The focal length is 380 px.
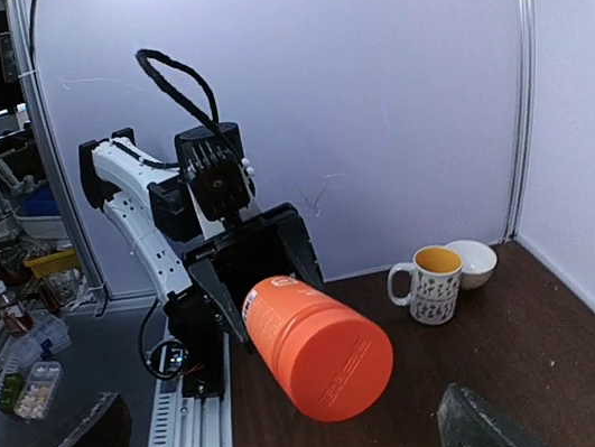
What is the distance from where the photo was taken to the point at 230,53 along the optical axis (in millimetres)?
618

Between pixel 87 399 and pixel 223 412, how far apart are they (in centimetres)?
24.9

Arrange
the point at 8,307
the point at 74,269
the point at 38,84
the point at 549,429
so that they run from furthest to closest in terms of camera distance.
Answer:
the point at 74,269
the point at 8,307
the point at 38,84
the point at 549,429

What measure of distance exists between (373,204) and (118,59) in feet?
1.917

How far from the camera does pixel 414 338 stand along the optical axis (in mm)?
623

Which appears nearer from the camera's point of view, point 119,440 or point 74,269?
point 119,440

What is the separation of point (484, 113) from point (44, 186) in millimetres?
1146

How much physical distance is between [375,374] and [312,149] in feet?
1.982

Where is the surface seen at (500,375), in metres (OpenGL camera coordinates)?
(0.326, -0.244, -0.518)

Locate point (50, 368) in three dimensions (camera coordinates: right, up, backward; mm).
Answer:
(-470, -283, -588)

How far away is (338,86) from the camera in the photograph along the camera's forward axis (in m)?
0.680

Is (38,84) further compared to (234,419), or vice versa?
(38,84)

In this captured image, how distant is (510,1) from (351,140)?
492mm

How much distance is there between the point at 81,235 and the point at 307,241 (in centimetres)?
63.4

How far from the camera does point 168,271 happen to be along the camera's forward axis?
552 mm

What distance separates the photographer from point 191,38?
23.35 inches

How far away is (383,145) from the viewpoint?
0.747 metres

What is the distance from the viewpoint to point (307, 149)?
2.380ft

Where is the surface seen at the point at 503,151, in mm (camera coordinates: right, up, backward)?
(492, 167, -805)

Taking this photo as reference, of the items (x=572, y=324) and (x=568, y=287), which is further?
(x=568, y=287)

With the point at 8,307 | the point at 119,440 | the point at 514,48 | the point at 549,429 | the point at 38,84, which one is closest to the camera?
the point at 119,440

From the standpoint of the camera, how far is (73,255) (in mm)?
866

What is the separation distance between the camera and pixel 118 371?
1.966ft
